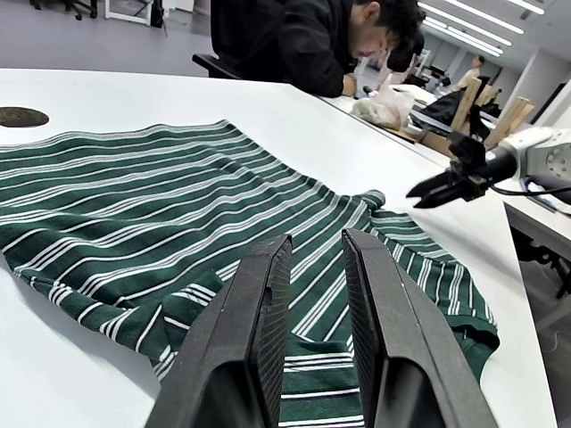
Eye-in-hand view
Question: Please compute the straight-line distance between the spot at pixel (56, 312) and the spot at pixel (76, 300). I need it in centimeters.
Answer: approx 1.5 cm

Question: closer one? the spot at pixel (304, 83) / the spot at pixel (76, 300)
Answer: The spot at pixel (76, 300) sits closer.

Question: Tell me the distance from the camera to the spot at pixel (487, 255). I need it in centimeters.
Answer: Roughly 42.1 cm from the viewpoint.

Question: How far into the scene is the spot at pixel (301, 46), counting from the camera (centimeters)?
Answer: Around 86.7 cm.

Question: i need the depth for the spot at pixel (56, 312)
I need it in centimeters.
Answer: That's 16.6 cm.

